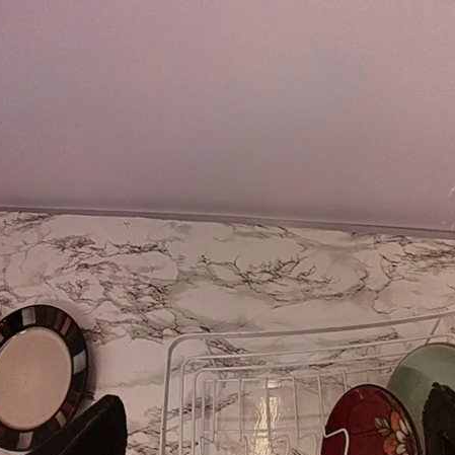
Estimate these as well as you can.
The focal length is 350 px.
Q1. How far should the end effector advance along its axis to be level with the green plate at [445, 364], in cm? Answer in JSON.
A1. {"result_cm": 12.2}

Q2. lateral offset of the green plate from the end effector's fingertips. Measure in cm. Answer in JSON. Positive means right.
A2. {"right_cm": 14.8}

